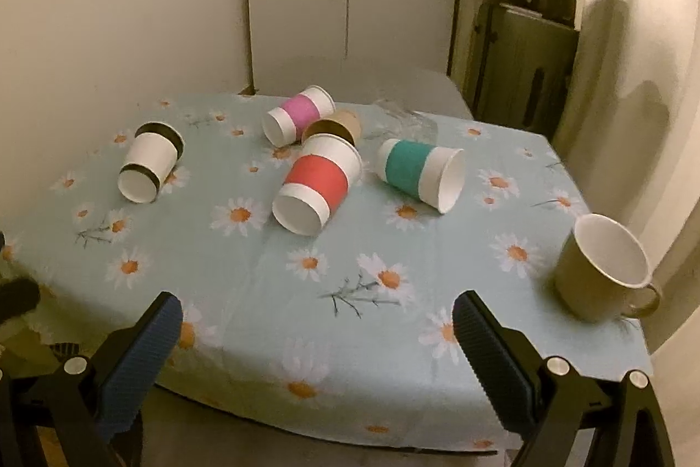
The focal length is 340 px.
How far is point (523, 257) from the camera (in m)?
0.305
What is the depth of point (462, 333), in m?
0.101
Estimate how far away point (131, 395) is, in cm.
6.9
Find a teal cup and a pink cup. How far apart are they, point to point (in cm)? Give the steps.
Teal cup: at (430, 174), depth: about 33.5 cm
Pink cup: at (284, 124), depth: about 44.7 cm
Offset in the image plane: about 17.8 cm
Depth offset = 44.7 - 33.5 = 11.2 cm
Total distance = sqrt(offset in the image plane^2 + depth offset^2) = sqrt(17.8^2 + 11.2^2) = 21.0 cm
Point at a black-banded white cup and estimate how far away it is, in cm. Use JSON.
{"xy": [158, 146], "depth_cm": 38.4}
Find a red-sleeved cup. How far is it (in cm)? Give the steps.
Position in the image: (320, 179)
Opposite edges: (293, 232), (343, 139)
Size in the image = sqrt((343 - 293)^2 + (232 - 139)^2) = 106 px
Actual size: about 11.0 cm
Distance = focal length * actual size / size in the image = 340 * 11.0 / 106 = 35.3 cm
